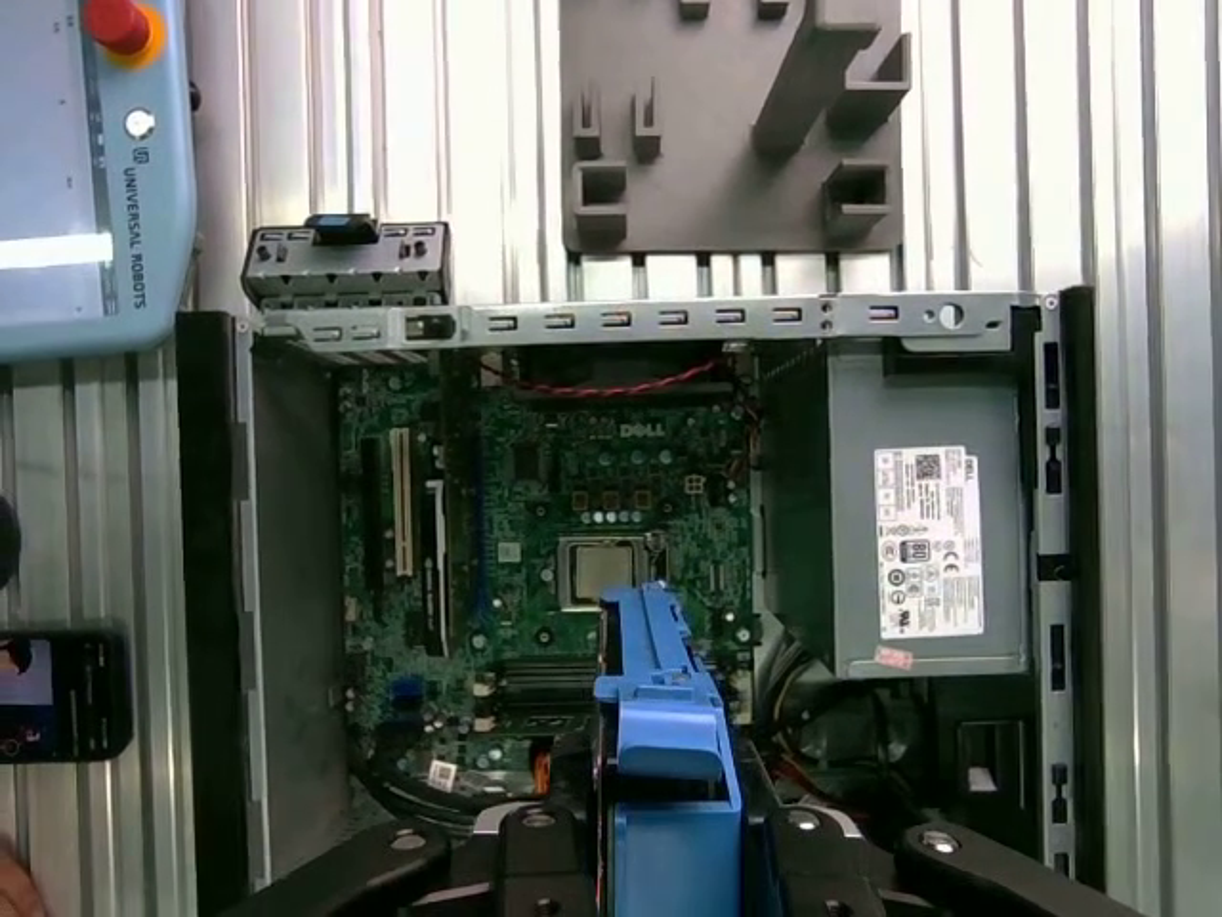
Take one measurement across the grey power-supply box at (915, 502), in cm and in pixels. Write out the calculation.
Real size ≈ 13.2 cm
Opposite edges: (909, 351), (923, 675)
Size in pixels = √((923 − 909)² + (675 − 351)²) = 324 px
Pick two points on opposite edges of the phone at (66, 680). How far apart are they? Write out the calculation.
Real size ≈ 8.1 cm
Opposite edges: (66, 627), (66, 761)
Size in pixels = 761 − 627 = 134 px
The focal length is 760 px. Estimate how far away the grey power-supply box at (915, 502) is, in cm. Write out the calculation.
Distance from the camera = focal length × real size ÷ size in pixels = 760 × 13.2 ÷ 324 = 31.0 cm
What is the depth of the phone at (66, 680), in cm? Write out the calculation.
Distance from the camera = focal length × real size ÷ size in pixels = 760 × 8.1 ÷ 134 = 45.9 cm
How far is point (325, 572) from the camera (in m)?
0.42
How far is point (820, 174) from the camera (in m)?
0.46
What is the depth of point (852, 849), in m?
0.10
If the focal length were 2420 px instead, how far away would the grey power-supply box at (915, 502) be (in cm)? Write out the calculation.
Distance from the camera = focal length × real size ÷ size in pixels = 2420 × 13.2 ÷ 324 = 98.6 cm
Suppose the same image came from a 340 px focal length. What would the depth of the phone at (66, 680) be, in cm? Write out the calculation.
Distance from the camera = focal length × real size ÷ size in pixels = 340 × 8.1 ÷ 134 = 20.6 cm
